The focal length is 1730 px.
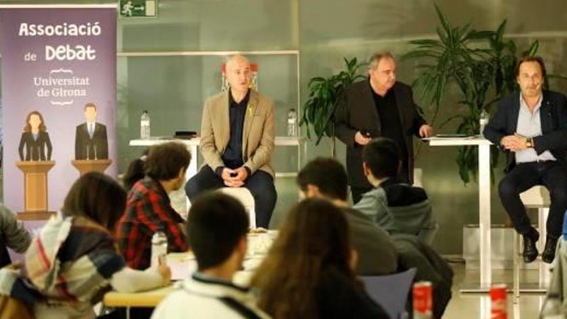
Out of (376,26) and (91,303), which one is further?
(376,26)

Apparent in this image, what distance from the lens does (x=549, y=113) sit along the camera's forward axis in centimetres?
1209

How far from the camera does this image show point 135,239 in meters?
8.00

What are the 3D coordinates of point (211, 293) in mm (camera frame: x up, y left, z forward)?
(-352, 189, 4552)

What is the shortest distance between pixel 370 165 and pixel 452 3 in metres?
6.88

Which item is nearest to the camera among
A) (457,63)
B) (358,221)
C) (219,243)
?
(219,243)

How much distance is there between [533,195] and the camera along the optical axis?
474 inches

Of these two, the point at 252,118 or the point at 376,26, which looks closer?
the point at 252,118

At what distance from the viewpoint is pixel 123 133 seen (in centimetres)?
1534

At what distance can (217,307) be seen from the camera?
4516 millimetres

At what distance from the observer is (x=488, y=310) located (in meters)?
11.5

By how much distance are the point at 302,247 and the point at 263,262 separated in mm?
157

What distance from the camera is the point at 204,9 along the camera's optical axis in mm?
15307

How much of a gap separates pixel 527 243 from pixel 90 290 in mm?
5814

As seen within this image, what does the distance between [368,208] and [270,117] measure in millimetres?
4770

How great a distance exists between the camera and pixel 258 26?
1528cm

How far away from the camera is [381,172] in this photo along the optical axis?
27.8 ft

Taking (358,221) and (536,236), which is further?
(536,236)

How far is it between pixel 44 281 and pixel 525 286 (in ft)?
22.7

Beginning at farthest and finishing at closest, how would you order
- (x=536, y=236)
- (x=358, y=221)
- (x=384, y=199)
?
(x=536, y=236) → (x=384, y=199) → (x=358, y=221)

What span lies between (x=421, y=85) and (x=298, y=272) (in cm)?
1038

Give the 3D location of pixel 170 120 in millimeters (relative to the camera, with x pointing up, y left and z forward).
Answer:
(347, 998, 15308)

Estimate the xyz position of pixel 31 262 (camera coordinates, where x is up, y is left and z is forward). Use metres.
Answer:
(-0.39, 0.96, 6.57)
